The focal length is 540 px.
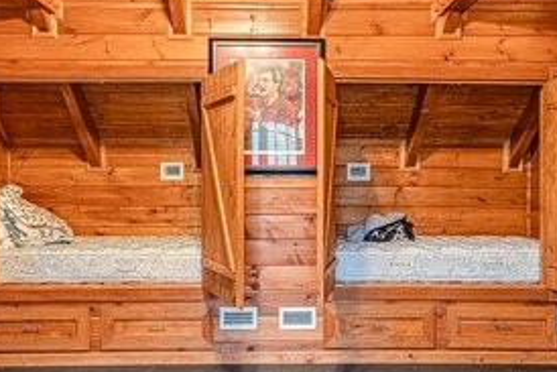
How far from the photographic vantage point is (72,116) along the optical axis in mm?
4453

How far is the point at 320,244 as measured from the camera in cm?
315

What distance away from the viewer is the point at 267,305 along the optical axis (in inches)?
134

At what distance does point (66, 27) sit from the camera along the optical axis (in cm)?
390

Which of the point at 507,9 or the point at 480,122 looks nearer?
the point at 507,9

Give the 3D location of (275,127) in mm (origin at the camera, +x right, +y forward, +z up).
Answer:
(-19, 3823, 419)

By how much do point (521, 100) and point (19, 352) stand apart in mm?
4271

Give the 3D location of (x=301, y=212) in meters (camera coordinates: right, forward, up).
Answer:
(0.15, 3.39, -0.16)

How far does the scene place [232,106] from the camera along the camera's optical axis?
3021mm

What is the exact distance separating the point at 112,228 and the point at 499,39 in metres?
3.54

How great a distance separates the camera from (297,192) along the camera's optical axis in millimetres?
3418

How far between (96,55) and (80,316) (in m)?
1.85

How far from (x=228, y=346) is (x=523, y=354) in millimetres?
2077

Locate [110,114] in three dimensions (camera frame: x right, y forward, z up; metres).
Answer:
(-1.41, 4.58, 0.60)

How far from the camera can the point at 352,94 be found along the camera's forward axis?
4.42 metres

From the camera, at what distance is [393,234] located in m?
4.43

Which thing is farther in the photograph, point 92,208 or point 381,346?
point 92,208

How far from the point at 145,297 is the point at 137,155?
1504 mm

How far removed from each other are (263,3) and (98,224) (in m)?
2.45

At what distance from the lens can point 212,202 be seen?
11.0 feet
